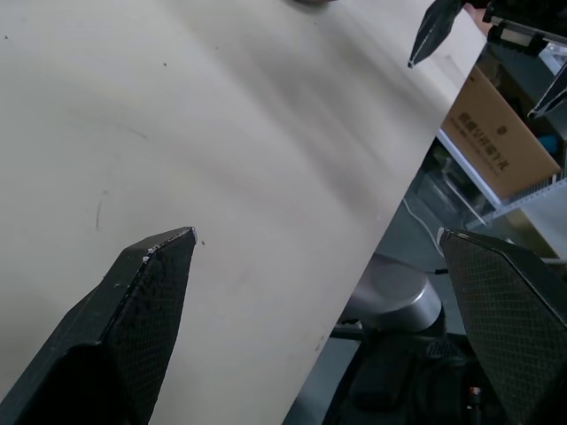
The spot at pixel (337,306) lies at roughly 17.8 cm from the camera.
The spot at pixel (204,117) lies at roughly 18.2 cm from the camera.
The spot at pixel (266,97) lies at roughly 21.6 cm from the camera.
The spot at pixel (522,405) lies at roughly 6.7 cm from the camera.
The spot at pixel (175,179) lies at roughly 15.6 cm from the camera.
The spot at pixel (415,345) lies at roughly 36.8 cm from the camera.
